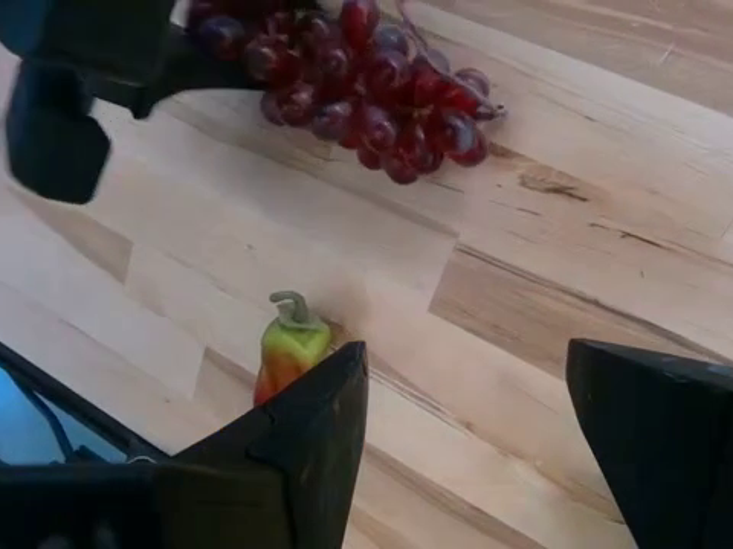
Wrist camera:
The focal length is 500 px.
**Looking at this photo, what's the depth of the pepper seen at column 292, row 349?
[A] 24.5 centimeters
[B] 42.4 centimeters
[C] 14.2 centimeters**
[A]

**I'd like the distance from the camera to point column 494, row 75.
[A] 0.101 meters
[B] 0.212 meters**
[B]

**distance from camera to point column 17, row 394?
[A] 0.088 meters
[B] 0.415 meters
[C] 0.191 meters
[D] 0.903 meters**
[B]

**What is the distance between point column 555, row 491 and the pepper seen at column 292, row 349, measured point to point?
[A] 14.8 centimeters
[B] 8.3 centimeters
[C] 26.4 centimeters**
[A]

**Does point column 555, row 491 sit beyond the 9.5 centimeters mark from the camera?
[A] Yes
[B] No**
[A]

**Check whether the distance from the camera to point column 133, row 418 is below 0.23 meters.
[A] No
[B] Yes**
[A]

